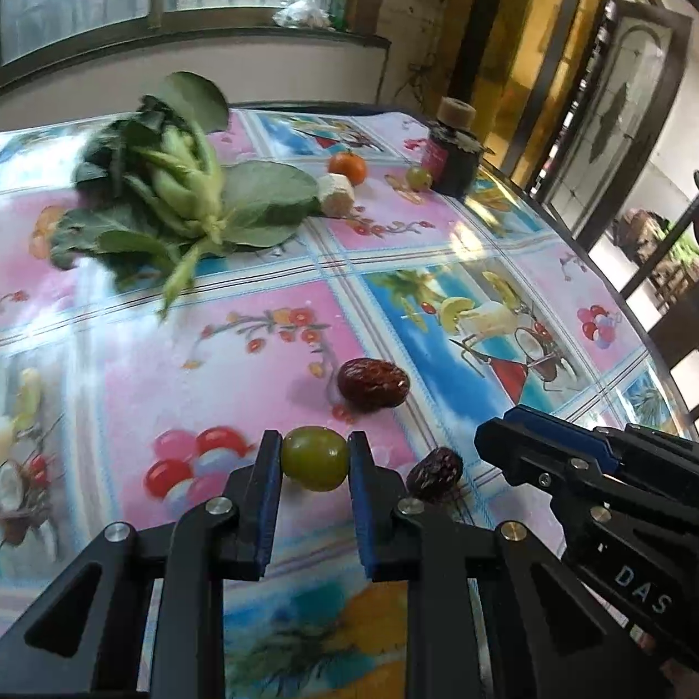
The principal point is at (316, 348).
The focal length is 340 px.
camera frame is x right, y down, z forward. where is the small dark date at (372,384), in inches?
(0.9, 0.5, 5.3)
What would the coordinates of the green grape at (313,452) be in the camera's reference frame (x right, y down, z forward), in inches?
(0.0, 1.2, 4.1)
